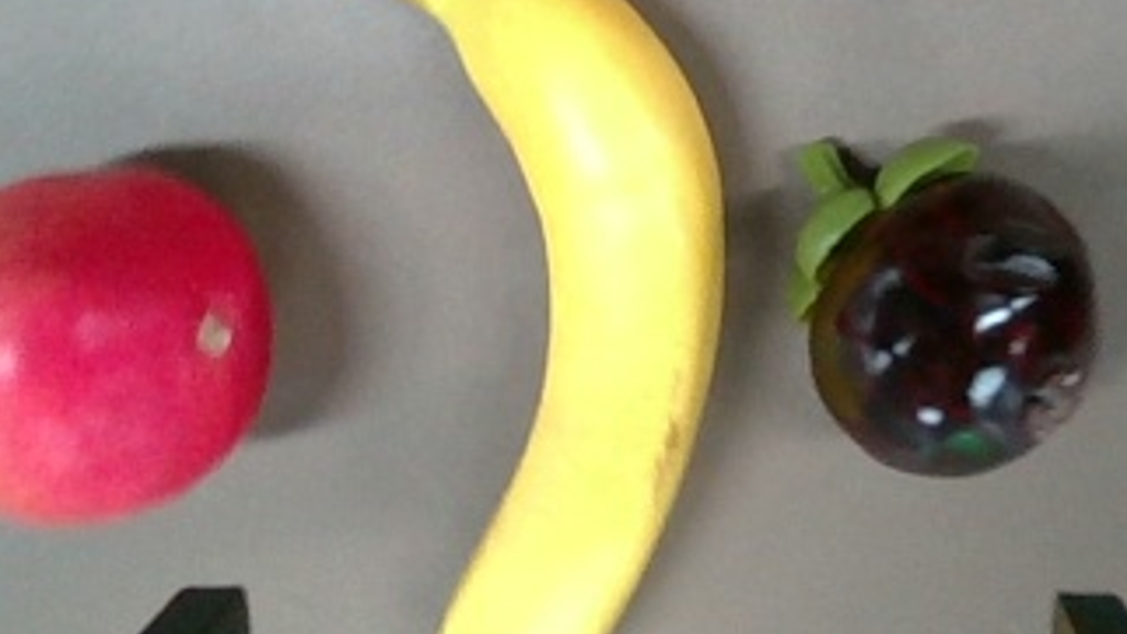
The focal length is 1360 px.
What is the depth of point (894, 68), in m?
0.297
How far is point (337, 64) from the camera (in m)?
0.314
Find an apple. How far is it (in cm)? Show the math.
Pixel: (75, 345)
Endpoints: (73, 173), (73, 520)
Size in the image = 520 - 173 = 347 px
Real size ≈ 7.3 cm
Distance from the camera = focal length × real size / size in the image = 1360 × 7.3 / 347 = 28.6 cm
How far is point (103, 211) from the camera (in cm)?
28.2
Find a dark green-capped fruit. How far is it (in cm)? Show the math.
Pixel: (946, 292)
Endpoints: (946, 138), (946, 474)
Size in the image = 474 - 138 = 336 px
Real size ≈ 6.6 cm
Distance from the camera = focal length × real size / size in the image = 1360 × 6.6 / 336 = 26.7 cm
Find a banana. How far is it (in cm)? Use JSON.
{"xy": [596, 110], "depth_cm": 27.4}
